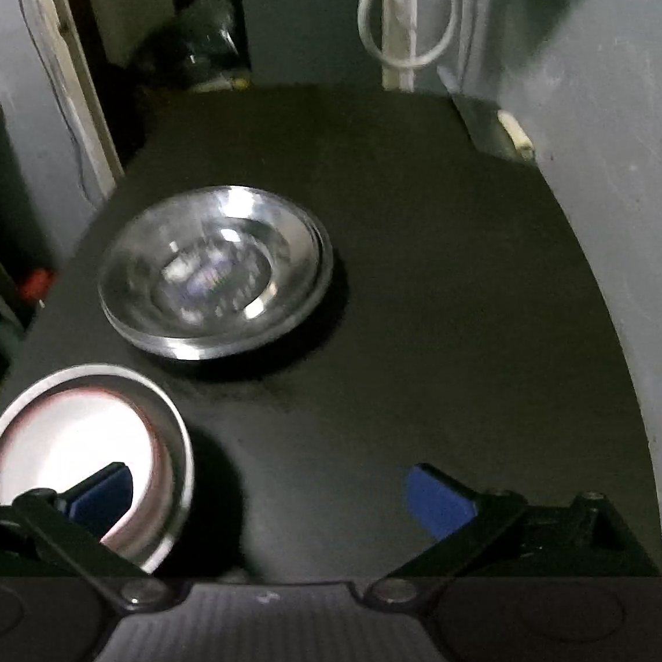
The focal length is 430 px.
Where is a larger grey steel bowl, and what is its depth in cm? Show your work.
Position in the image: (221, 270)
Edges: (101, 298), (330, 245)
Apparent size = sqrt((330 - 101)^2 + (298 - 245)^2) = 235 px
Physical size: about 16.5 cm
Depth = focal length * physical size / apparent size = 430 * 16.5 / 235 = 30.2 cm
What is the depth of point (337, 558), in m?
0.211
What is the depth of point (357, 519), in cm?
22.1
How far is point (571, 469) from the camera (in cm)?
21.8
